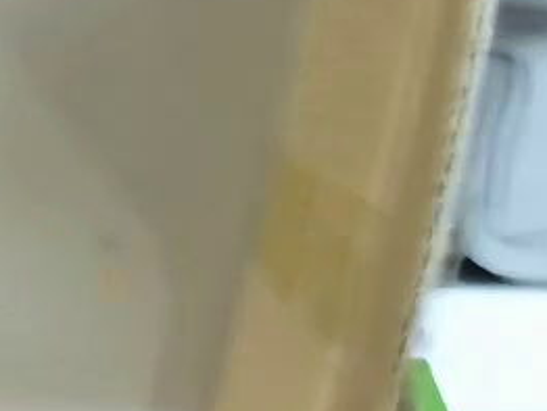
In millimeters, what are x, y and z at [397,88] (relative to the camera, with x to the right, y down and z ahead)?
(37, -34, 220)

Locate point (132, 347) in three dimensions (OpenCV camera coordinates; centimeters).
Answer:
(-6.0, 6.3, 32.4)

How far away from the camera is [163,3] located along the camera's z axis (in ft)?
0.94

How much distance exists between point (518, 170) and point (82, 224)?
6.83 inches

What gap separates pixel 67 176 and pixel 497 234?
0.17 m

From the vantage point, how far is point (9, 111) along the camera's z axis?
27.8 cm

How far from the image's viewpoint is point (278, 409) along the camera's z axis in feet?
0.88

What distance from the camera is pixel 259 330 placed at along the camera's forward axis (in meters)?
0.30

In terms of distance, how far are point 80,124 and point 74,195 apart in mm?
29

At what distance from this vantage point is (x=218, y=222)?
0.32m

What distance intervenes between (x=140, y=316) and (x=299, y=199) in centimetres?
9.0

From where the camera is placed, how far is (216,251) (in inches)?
12.77

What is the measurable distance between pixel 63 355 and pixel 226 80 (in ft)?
0.45

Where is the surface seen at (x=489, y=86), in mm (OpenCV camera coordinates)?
(79, -42, 264)

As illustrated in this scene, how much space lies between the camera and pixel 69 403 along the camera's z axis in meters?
0.32

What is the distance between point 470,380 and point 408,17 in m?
0.19

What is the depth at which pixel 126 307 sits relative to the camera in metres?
0.32

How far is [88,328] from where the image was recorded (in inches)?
12.36
